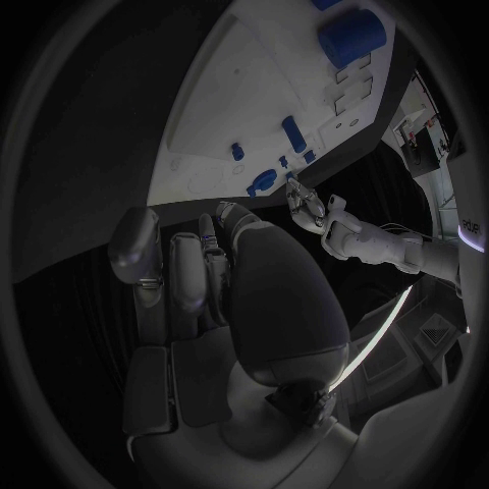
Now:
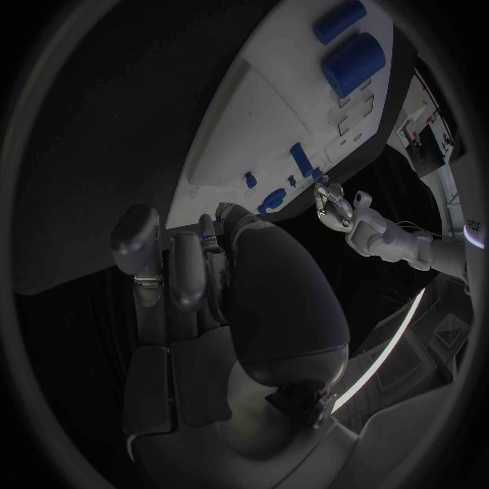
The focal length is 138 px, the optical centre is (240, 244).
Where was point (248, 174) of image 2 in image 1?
[234, 145]
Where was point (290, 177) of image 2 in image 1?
[282, 158]
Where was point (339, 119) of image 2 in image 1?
[336, 96]
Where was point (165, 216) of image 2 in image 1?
[146, 191]
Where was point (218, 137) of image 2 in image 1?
[200, 96]
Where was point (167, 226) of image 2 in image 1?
[149, 203]
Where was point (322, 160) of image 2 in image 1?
[316, 142]
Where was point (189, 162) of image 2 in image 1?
[170, 127]
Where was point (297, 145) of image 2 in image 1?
[290, 118]
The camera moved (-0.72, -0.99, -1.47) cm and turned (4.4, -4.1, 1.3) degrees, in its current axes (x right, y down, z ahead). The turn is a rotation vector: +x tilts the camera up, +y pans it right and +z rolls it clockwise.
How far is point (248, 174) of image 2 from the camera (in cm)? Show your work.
Same point in image 1: (234, 145)
Lens distortion: too large to triangulate
Depth by eye: about 16.8 cm
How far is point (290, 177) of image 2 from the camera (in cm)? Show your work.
Same point in image 1: (282, 158)
Lens distortion: too large to triangulate
Depth by eye: about 27.1 cm
